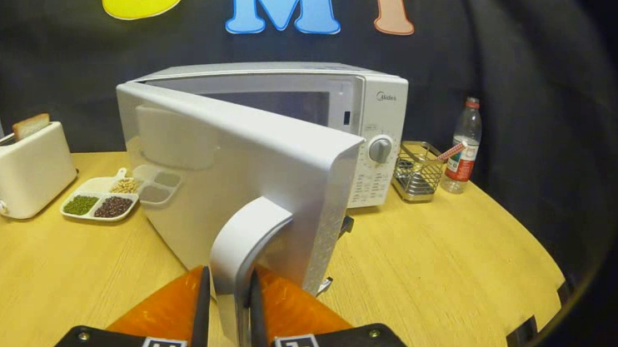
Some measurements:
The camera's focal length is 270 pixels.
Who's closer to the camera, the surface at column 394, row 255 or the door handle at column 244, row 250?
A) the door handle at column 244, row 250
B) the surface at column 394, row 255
A

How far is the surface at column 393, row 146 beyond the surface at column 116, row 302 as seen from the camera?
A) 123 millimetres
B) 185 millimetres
B

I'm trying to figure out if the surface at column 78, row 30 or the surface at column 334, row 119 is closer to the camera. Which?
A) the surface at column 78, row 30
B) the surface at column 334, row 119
B

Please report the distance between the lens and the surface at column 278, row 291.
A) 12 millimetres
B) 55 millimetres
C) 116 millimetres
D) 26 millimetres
C

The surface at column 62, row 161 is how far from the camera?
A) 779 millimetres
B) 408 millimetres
B

